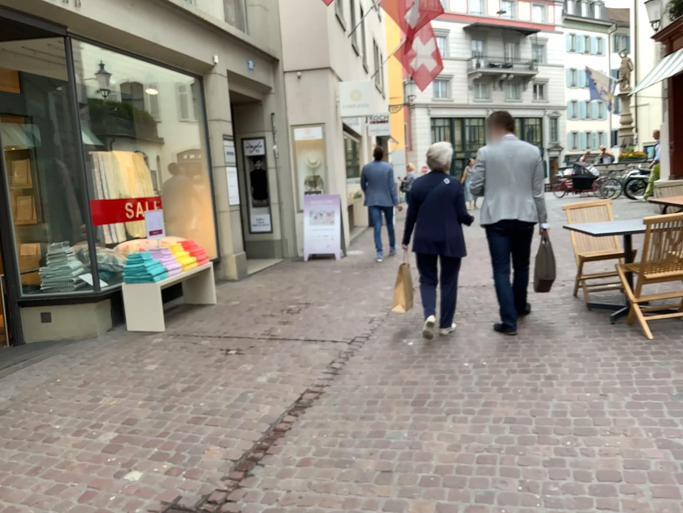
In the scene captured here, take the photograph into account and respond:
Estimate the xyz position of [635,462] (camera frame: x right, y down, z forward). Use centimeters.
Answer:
(134, 92, 257)

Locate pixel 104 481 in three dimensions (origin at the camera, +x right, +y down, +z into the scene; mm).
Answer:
(-1196, 1156, 2959)

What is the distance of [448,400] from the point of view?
3480 millimetres

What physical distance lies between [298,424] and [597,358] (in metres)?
2.07

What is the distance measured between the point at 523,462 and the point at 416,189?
8.25 feet

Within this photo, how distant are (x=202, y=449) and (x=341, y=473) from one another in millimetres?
885

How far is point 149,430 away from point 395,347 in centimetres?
199

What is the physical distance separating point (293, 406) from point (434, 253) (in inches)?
70.2

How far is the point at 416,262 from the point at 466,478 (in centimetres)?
240

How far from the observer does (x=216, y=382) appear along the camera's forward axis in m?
4.20

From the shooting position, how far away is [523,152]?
460 centimetres

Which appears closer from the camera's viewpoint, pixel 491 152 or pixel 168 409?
pixel 168 409

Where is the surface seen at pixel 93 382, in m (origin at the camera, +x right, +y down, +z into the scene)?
(-1.82, 0.94, 4.31)

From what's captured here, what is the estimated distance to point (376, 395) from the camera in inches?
146

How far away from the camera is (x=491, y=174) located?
461cm

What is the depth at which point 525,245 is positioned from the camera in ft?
15.7

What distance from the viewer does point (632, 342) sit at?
414 cm

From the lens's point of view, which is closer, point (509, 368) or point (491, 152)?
point (509, 368)

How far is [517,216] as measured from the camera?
4.64 meters

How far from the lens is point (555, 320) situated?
16.0ft
